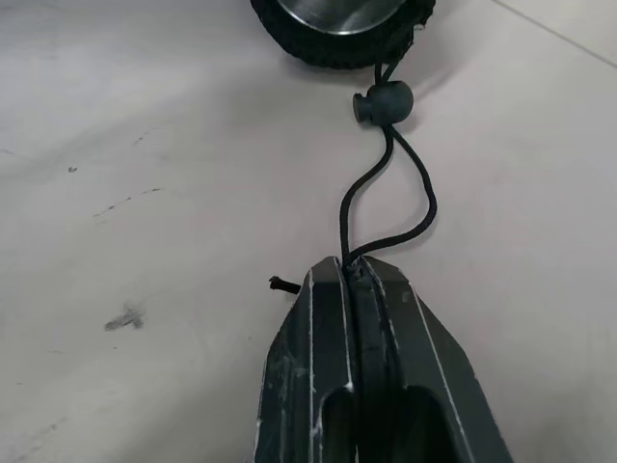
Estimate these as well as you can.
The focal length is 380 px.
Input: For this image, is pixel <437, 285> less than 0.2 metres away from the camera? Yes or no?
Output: Yes
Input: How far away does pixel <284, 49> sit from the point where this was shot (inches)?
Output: The depth is 4.8 inches.
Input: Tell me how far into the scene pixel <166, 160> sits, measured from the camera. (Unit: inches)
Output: About 4.4 inches.
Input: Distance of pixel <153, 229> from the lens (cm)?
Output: 10.3 centimetres or so.
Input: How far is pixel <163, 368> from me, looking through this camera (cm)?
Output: The camera is 8.8 centimetres from pixel <163, 368>.
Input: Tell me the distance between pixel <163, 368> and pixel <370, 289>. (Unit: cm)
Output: 5.2 centimetres or so.
